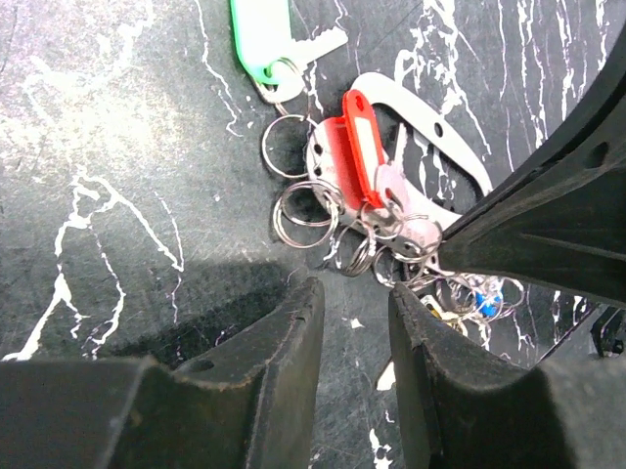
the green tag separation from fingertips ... 9.6 cm
